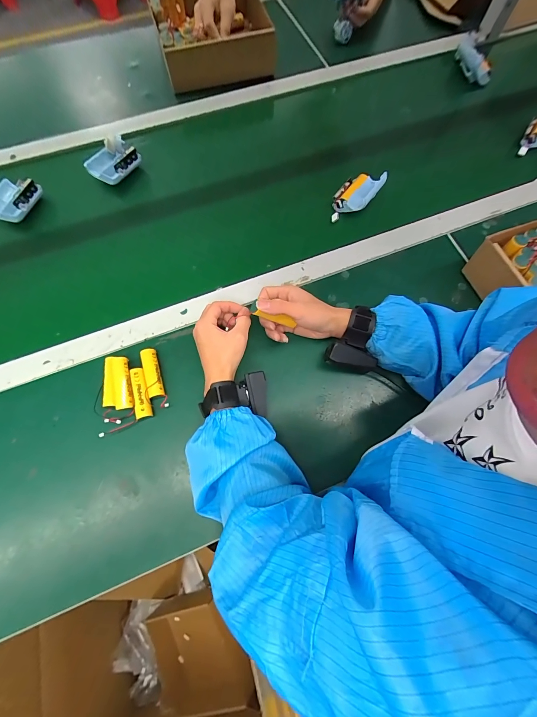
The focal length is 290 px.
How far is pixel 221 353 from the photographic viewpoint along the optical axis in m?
0.382

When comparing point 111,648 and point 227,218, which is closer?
point 227,218

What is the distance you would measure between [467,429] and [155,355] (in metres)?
0.383

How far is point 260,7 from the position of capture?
2.058 ft

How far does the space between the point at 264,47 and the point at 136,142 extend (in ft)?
1.146

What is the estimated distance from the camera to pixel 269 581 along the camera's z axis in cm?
23.9

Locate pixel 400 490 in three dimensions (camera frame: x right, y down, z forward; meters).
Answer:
(0.095, 0.095, 0.211)

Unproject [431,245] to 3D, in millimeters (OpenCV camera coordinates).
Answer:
(290, -202, 521)

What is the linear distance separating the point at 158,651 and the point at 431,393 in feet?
3.312

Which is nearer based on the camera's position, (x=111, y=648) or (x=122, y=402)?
(x=122, y=402)

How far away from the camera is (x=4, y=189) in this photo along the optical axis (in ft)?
1.698

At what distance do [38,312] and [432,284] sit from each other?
2.171 feet

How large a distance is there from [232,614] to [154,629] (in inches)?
33.09

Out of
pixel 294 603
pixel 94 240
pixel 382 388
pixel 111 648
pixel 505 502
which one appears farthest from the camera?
pixel 111 648

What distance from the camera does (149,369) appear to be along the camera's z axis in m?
0.420

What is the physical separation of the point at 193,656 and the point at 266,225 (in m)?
1.133

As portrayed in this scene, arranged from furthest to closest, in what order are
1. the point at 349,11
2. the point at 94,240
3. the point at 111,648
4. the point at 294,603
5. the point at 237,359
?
the point at 111,648 > the point at 349,11 > the point at 94,240 > the point at 237,359 > the point at 294,603

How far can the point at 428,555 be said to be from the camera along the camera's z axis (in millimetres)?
160

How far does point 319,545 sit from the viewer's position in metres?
0.229

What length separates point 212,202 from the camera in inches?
21.36

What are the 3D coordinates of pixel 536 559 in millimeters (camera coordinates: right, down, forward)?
(124, 93, 135)

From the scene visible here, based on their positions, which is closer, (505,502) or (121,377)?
(505,502)

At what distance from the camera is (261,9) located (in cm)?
62.9
